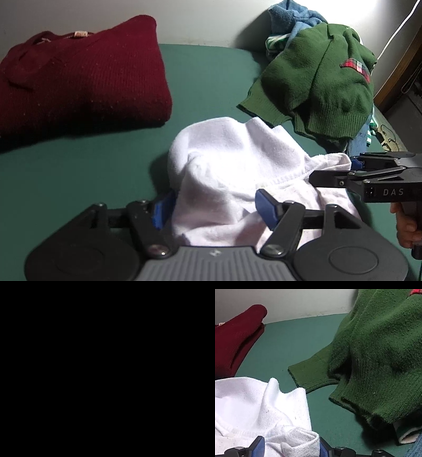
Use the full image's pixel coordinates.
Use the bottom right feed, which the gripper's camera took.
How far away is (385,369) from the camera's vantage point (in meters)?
0.137

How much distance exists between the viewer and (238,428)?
5.97 inches

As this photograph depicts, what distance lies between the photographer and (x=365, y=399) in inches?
5.79

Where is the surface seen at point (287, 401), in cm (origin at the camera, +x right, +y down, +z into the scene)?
(-3.2, 3.0, 17.7)

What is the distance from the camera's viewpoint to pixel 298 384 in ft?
0.743

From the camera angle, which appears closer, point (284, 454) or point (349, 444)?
point (284, 454)

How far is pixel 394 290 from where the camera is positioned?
0.149 meters

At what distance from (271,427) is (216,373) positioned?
0.187 meters

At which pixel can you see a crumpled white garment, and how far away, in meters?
(244,405), 0.175 meters

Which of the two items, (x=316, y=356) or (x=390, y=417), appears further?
(x=316, y=356)

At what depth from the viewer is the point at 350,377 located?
17.2 cm

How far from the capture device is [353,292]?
0.354 metres

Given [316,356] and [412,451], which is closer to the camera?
[412,451]

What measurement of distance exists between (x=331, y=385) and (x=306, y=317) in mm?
256

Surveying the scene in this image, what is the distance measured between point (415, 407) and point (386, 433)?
2.32 inches

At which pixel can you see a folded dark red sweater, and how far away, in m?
(217, 345), 0.286 m

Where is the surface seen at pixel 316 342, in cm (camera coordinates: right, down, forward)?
(-0.2, -5.7, 31.1)

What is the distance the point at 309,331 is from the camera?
0.349 m

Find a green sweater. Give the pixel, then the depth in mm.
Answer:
(406,352), 121 mm

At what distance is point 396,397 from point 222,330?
0.346 metres
